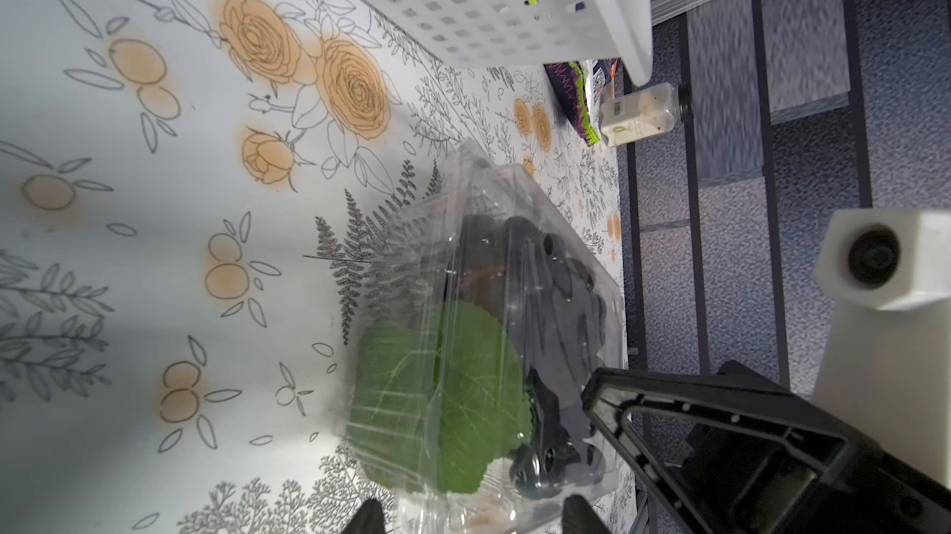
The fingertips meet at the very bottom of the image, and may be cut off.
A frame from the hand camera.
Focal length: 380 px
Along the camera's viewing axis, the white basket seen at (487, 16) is 0.16 m out.
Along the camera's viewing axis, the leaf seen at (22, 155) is 0.09 m out.
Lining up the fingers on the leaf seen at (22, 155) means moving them 0.10 m left and 0.08 m up.
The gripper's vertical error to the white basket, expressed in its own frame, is 0.12 m up.
